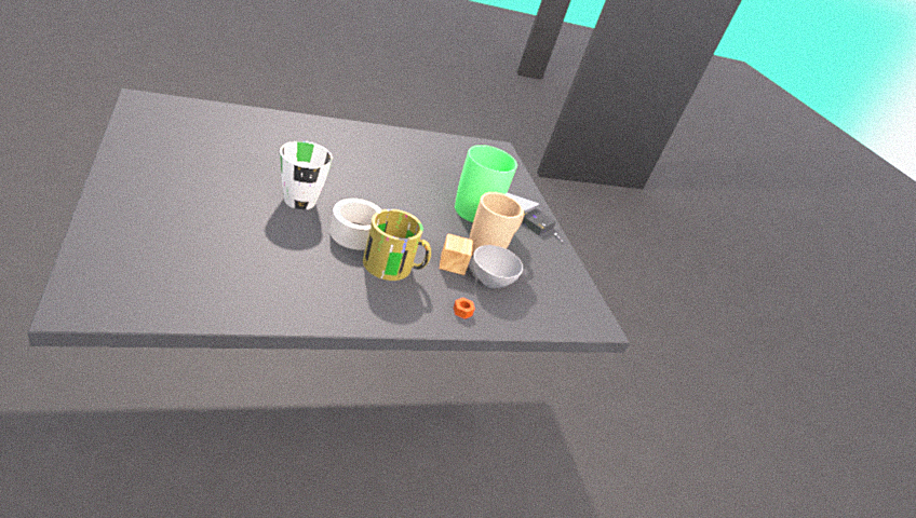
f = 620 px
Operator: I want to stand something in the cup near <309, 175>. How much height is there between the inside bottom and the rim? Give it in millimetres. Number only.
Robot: 103
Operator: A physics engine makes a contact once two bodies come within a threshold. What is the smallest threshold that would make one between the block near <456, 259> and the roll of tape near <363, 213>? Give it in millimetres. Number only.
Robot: 121
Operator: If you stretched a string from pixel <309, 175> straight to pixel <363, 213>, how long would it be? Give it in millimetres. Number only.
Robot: 127
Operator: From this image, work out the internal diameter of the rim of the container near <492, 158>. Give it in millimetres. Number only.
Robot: 101
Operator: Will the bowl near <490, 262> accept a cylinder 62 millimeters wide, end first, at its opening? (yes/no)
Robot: yes
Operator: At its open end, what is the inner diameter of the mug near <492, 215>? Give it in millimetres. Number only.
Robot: 78
